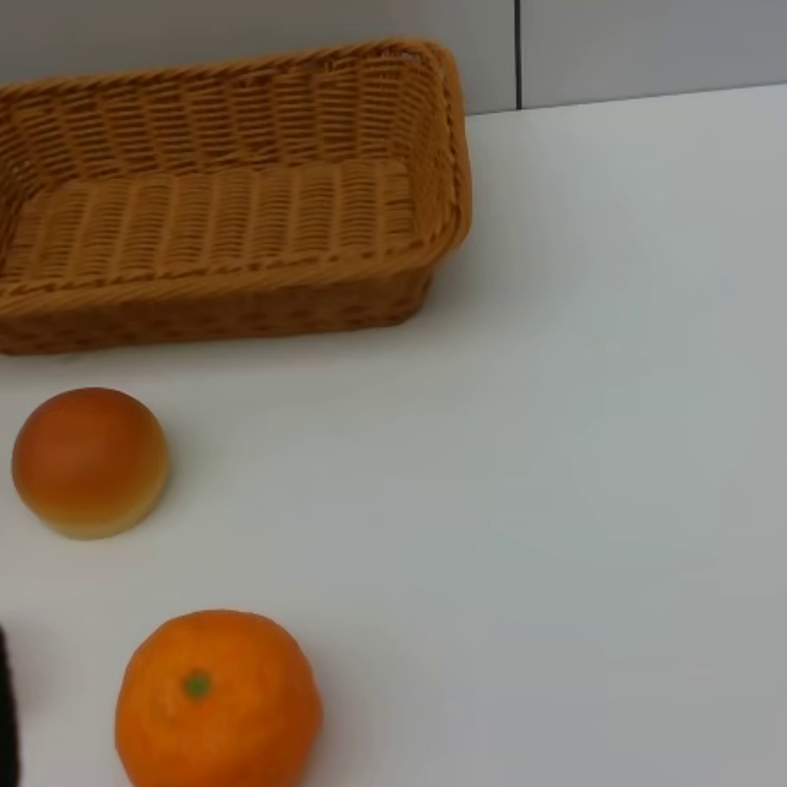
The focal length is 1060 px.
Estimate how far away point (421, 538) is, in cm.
45.7
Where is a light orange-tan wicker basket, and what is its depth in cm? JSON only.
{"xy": [170, 308], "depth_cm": 51.9}
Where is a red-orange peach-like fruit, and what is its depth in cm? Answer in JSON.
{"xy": [89, 464], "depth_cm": 44.9}
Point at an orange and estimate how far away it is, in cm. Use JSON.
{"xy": [218, 715], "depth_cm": 35.5}
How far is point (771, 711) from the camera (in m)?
0.387
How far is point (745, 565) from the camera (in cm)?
43.0
